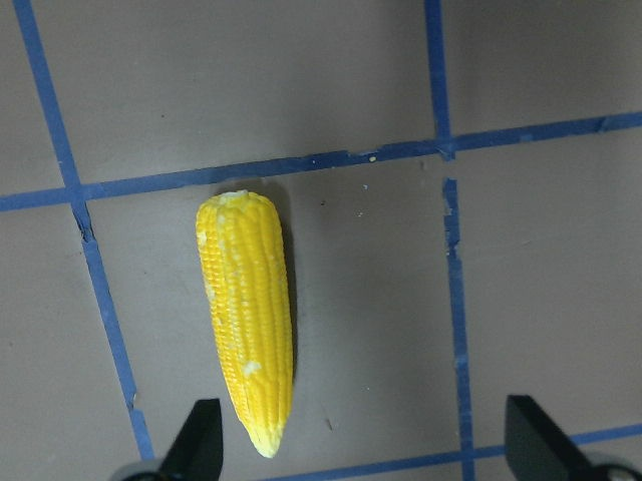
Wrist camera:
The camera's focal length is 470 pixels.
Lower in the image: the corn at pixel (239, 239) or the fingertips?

the fingertips

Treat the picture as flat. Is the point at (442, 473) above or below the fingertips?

below

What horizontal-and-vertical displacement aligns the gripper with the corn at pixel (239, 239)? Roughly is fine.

left: 6 centimetres / up: 5 centimetres

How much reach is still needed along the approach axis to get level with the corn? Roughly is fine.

10 centimetres

